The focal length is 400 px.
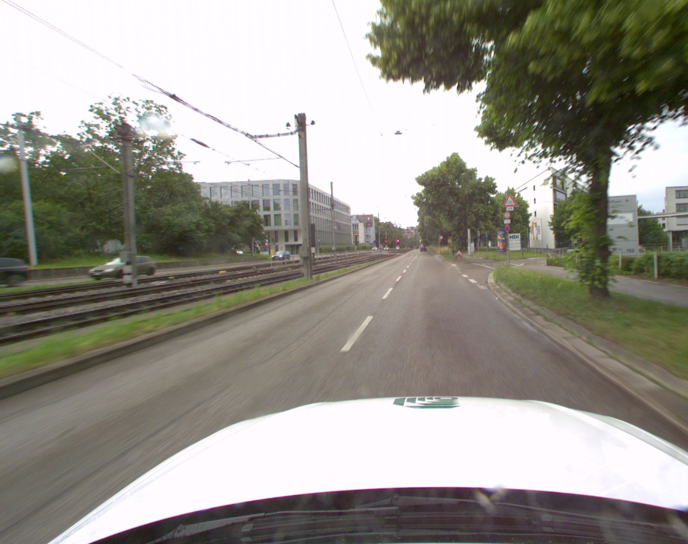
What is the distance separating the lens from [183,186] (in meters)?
57.1

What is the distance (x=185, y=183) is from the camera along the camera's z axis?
52.6 metres

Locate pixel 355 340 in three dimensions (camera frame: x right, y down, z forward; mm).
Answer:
(258, 1134, 6858)

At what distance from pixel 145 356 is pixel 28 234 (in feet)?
118

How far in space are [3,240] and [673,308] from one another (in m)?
42.1

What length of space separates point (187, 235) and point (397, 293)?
3912 centimetres

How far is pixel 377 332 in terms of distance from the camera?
7371 millimetres

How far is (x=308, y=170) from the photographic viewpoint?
19.2 m

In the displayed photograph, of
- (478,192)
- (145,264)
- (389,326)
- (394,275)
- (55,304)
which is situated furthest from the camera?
(478,192)

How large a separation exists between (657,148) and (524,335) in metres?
4.02

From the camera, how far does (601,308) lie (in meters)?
7.07

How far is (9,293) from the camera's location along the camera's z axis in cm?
2033

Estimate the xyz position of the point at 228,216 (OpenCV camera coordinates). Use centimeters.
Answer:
(-1527, -768, 5858)

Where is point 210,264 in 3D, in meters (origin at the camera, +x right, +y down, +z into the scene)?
(-14.61, -1.04, 49.32)

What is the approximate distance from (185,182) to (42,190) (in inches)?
530

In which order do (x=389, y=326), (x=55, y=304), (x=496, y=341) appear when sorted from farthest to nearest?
(x=55, y=304)
(x=389, y=326)
(x=496, y=341)

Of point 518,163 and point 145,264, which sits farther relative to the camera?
point 145,264

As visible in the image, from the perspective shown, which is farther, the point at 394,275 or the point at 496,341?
the point at 394,275

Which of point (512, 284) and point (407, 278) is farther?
point (407, 278)

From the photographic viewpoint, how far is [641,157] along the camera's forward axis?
6.59 meters

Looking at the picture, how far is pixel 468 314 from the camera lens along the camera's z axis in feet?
28.9

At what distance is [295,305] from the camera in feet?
37.4

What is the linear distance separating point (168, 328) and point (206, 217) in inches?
1948
